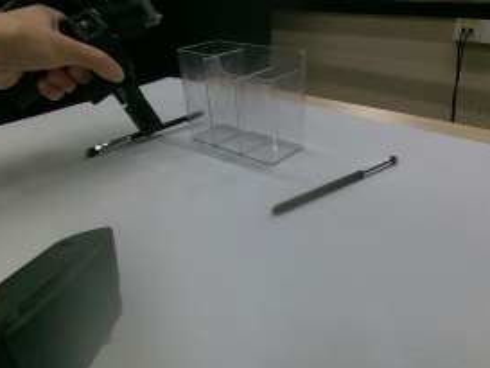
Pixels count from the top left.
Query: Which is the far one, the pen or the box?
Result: Probably the pen.
